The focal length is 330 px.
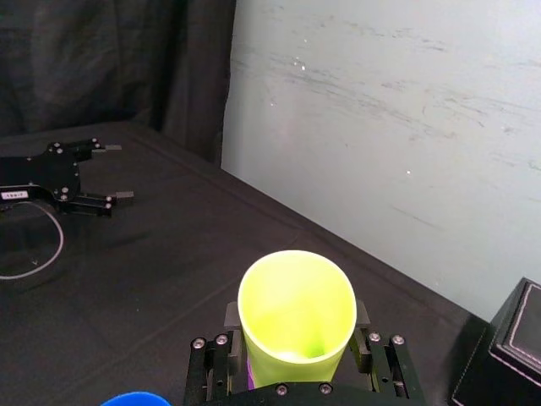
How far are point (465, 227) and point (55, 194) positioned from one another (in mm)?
666

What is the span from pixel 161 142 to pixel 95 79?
0.190m

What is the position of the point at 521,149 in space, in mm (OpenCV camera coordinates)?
(406, -97, 539)

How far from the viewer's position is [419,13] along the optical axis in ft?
1.907

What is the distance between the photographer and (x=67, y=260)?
41.3cm

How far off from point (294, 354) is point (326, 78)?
673 mm

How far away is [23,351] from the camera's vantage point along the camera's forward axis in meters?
0.311

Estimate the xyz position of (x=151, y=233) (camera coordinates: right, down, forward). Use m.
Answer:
(-0.176, 0.037, 0.480)

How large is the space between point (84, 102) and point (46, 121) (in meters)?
0.086

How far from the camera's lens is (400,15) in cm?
60.3

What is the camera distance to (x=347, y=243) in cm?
51.6

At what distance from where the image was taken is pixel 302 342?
194 millimetres

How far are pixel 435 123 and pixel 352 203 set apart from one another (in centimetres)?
25.9

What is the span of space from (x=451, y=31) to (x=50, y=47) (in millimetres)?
740

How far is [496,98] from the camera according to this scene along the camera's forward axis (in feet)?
1.778

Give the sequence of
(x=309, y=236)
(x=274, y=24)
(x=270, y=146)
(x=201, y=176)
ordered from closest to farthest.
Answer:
(x=309, y=236) → (x=201, y=176) → (x=274, y=24) → (x=270, y=146)

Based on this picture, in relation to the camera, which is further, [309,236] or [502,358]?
[309,236]

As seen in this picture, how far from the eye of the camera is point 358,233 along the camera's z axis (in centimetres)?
81.2

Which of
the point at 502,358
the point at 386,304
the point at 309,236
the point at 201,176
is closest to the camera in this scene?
the point at 502,358

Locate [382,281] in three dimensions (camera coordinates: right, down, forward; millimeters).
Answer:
(149, 100, 455)

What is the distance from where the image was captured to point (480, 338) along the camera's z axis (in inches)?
14.86

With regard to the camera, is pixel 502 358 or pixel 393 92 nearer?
pixel 502 358

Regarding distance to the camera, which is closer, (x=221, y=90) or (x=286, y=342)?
(x=286, y=342)
